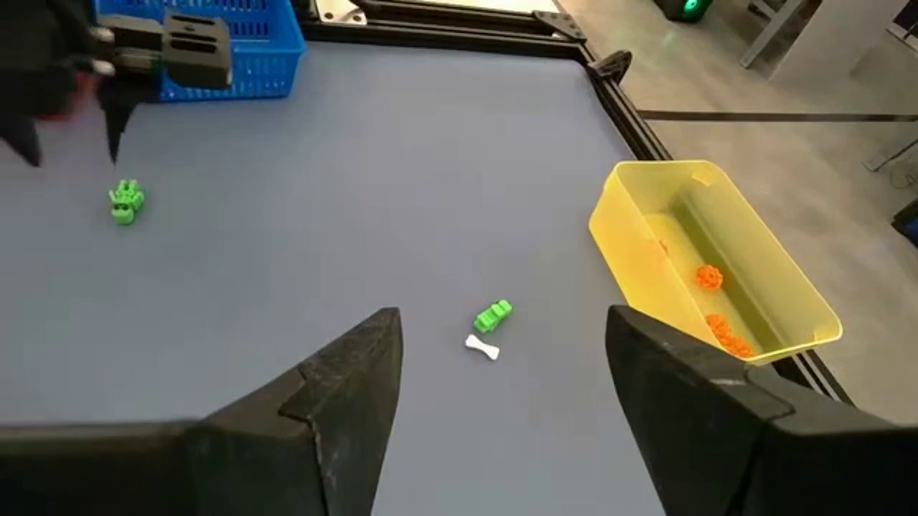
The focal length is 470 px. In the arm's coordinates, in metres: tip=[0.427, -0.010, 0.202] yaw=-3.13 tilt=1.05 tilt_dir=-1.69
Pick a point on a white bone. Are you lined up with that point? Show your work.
White bone: pixel (482, 346)
Going straight down, the gripper lands at: (394, 508)
Offset right in the image: about 0.054 m
Offset up in the image: about 0.106 m
Image right, in the arm's axes = (cos(yaw), sin(yaw)) = (cos(-3.13), sin(-3.13)) = (-1.000, -0.012)
Image up, in the arm's axes = (-sin(yaw), cos(yaw)) = (0.012, -1.000)
Move = offset right * image right + offset up * image up = 0.054 * (-1.000, -0.012) + 0.106 * (0.012, -1.000) = (-0.053, -0.107) m
New position = tip + move = (0.427, -0.010) + (-0.053, -0.107) = (0.374, -0.117) m
Length of the move = sqrt((-0.053)^2 + (-0.107)^2) = 0.119 m
Lined up (within 0.02 m)? 0.119 >= 0.02, so no
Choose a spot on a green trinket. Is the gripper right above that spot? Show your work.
Green trinket: pixel (494, 316)
Going straight down, the gripper lands at: (394, 508)
Offset right in the image: about 0.060 m
Offset up in the image: about 0.126 m
Image right, in the arm's axes = (cos(yaw), sin(yaw)) = (cos(-3.13), sin(-3.13)) = (-1.000, -0.012)
Image up, in the arm's axes = (-sin(yaw), cos(yaw)) = (0.012, -1.000)
Move = offset right * image right + offset up * image up = 0.060 * (-1.000, -0.012) + 0.126 * (0.012, -1.000) = (-0.058, -0.127) m
New position = tip + move = (0.427, -0.010) + (-0.058, -0.127) = (0.369, -0.137) m
Length of the move = sqrt((-0.058)^2 + (-0.127)^2) = 0.140 m
Lined up (within 0.02 m)? 0.140 >= 0.02, so no
